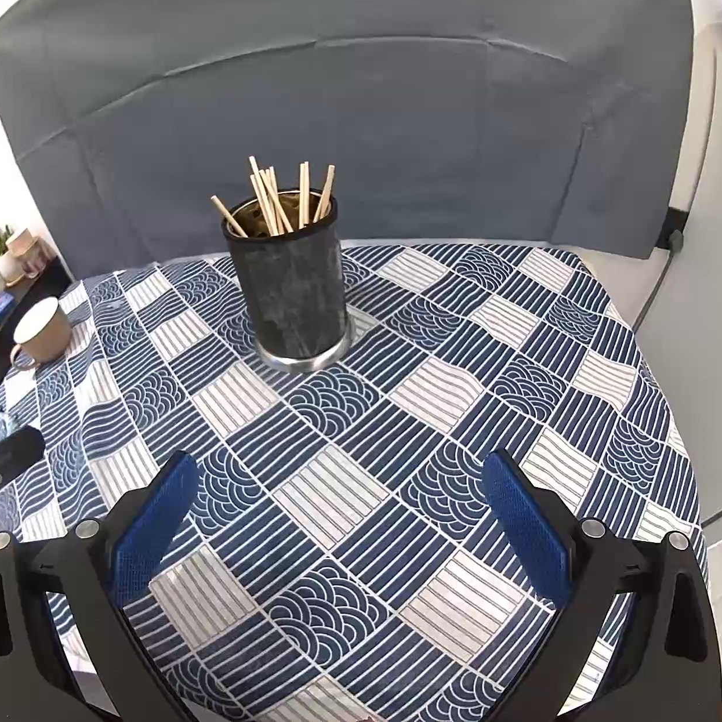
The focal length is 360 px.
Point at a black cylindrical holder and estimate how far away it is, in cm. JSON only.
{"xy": [289, 275], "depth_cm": 30.0}
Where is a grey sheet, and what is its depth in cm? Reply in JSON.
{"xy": [470, 102], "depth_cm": 35.1}
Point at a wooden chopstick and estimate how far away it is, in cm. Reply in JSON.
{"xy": [328, 184], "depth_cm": 30.2}
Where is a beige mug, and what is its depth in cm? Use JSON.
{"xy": [44, 330], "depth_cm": 40.7}
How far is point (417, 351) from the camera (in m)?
0.392
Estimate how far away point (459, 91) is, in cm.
34.2
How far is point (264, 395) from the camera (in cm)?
37.2
